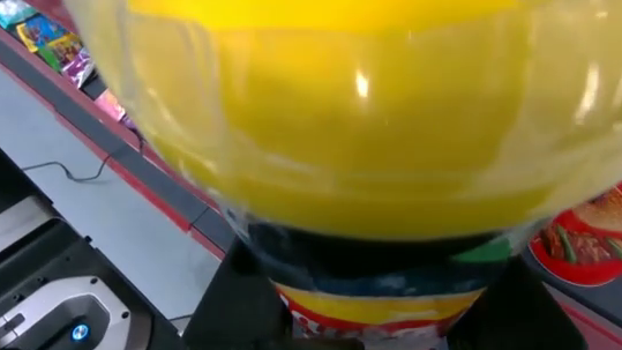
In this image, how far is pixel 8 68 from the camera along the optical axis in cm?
156.7

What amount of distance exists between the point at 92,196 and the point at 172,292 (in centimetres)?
47.8

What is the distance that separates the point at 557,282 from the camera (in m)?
0.246

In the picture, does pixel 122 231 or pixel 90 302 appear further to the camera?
pixel 122 231

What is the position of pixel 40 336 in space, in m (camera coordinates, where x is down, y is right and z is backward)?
(0.165, -0.274, -0.398)

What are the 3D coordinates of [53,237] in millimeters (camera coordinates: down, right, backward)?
(73, -299, -454)

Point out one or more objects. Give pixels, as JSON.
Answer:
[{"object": "yellow-lidded can", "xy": [343, 83]}]

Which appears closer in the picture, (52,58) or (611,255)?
(611,255)

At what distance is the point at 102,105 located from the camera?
0.951 m

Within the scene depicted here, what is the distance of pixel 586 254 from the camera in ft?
0.688

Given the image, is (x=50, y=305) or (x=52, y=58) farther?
(x=52, y=58)

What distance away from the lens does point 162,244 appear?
1.257 m

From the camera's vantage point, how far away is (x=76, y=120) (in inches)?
57.10

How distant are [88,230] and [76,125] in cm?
41.1

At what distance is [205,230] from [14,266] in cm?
76.9

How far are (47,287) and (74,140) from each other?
1.245 meters

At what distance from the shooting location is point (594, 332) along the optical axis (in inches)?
9.29

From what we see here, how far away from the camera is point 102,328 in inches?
15.87
